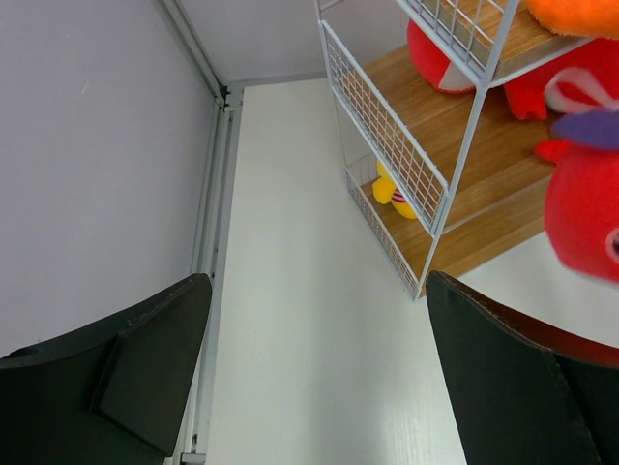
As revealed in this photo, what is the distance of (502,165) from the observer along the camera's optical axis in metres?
0.311

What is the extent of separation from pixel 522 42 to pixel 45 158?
412 millimetres

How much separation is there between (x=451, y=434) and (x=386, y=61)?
43.6cm

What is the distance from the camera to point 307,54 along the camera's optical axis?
682 mm

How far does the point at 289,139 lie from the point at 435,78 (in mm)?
376

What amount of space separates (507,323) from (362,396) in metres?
0.443

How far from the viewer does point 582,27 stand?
0.451 ft

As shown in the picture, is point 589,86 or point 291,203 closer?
point 589,86

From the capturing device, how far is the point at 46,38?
374 millimetres

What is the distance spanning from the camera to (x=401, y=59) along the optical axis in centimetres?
37.2

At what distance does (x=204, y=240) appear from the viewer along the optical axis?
64.6cm

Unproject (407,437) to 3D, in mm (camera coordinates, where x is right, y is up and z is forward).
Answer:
(116, -253, 465)

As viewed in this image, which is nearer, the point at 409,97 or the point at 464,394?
the point at 464,394

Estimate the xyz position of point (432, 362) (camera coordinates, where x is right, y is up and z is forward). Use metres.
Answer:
(0.155, -0.169, 0.492)

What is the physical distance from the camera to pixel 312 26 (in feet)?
2.057

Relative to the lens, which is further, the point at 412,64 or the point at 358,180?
the point at 358,180

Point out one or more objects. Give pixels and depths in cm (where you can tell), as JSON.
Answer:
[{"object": "held shark", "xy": [585, 208], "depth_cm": 18.0}, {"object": "shelf", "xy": [426, 184]}]

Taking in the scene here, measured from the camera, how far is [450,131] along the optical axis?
332 mm
